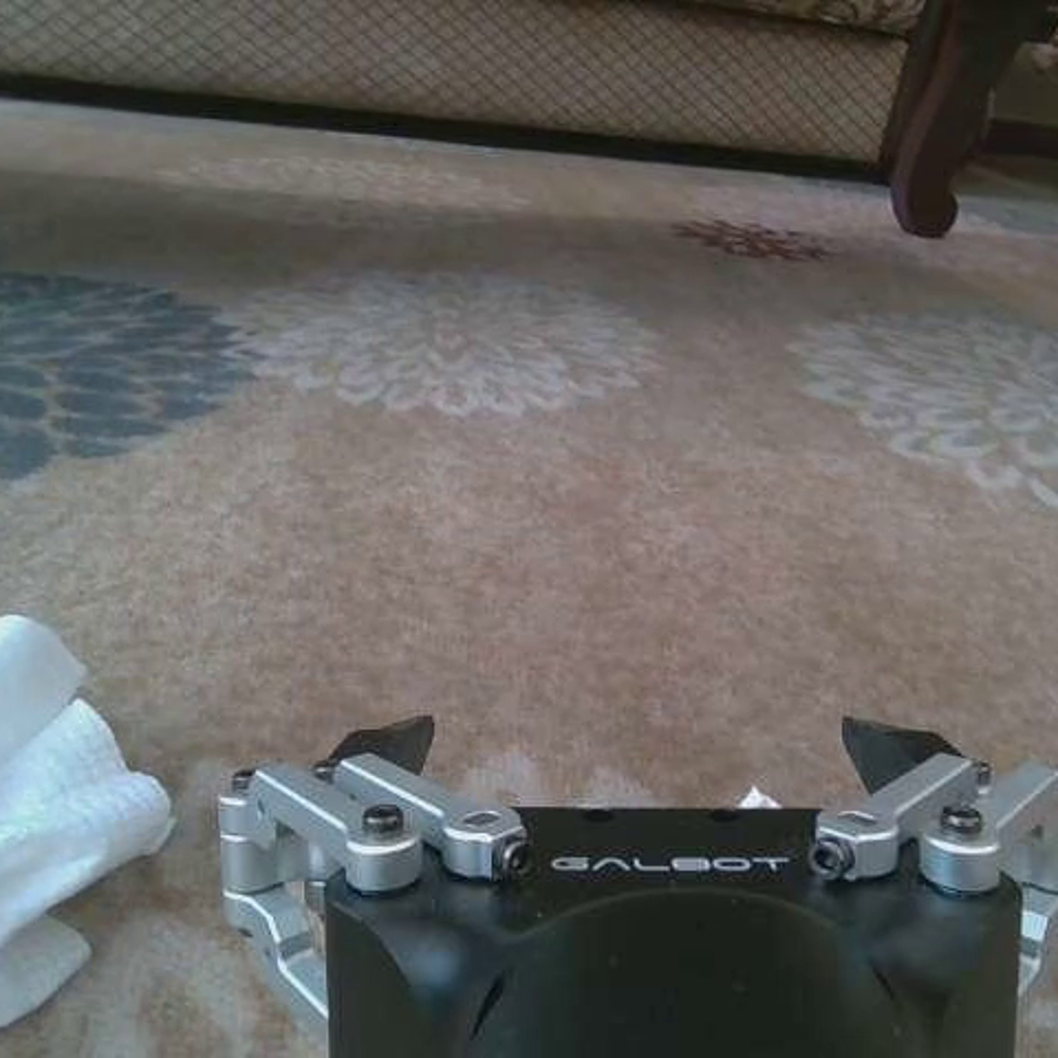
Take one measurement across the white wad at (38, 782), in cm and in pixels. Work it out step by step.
Real size ≈ 11.1 cm
Endpoints: (38, 622), (38, 1006)
Size in the image = 1006 − 622 = 384 px
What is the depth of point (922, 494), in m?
0.519
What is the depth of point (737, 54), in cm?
150.6
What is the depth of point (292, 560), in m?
0.391
